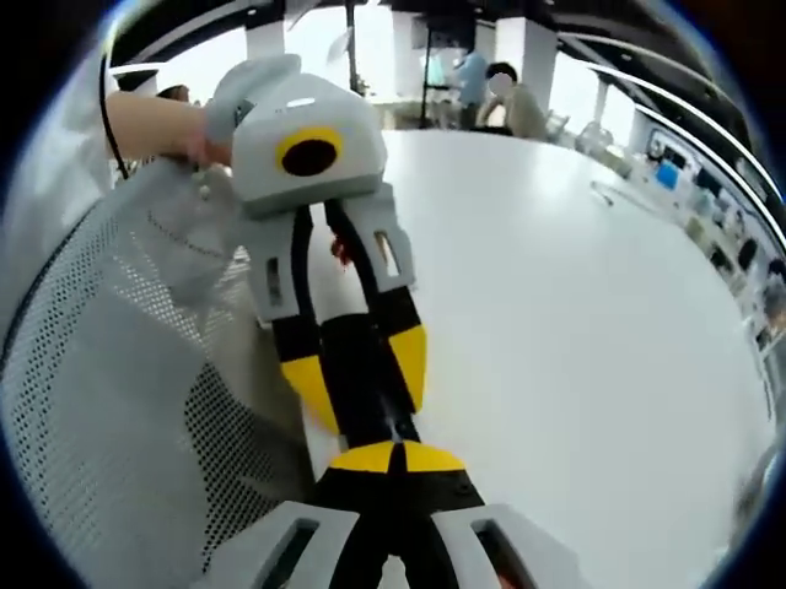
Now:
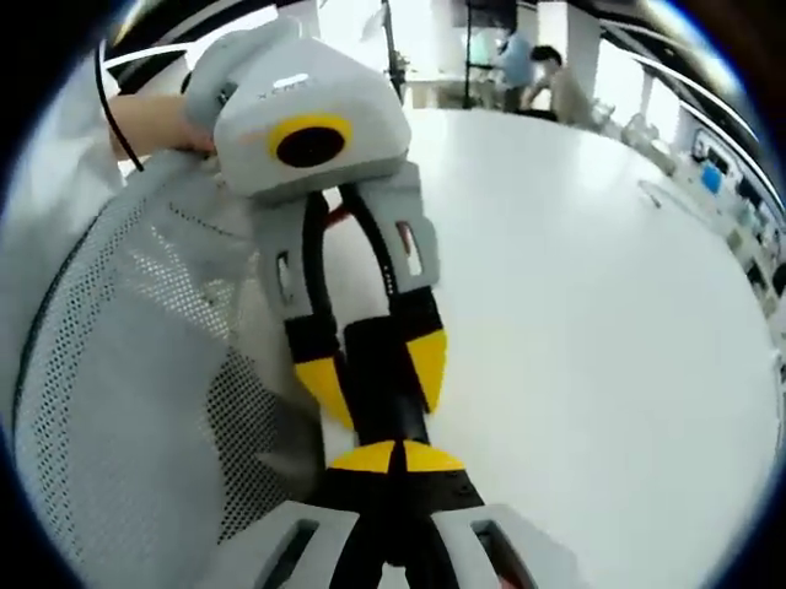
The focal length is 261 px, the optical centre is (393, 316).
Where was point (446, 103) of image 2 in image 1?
[402, 125]
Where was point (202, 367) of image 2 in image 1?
[180, 375]
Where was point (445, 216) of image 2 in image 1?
[410, 226]
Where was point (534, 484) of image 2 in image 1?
[525, 462]
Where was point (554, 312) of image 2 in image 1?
[520, 304]
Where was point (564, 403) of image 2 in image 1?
[541, 384]
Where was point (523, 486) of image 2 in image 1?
[515, 466]
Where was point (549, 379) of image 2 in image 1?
[523, 364]
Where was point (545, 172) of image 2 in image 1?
[504, 183]
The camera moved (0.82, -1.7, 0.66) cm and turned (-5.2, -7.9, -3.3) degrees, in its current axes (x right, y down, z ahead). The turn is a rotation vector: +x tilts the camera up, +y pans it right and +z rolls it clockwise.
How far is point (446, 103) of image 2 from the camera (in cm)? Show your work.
Match in image 1: (402, 125)
Lens distortion: too large to triangulate
Depth ≈ 174.1 cm
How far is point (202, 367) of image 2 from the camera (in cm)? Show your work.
Match in image 1: (180, 375)
Lens distortion: too large to triangulate
Depth ≈ 14.7 cm
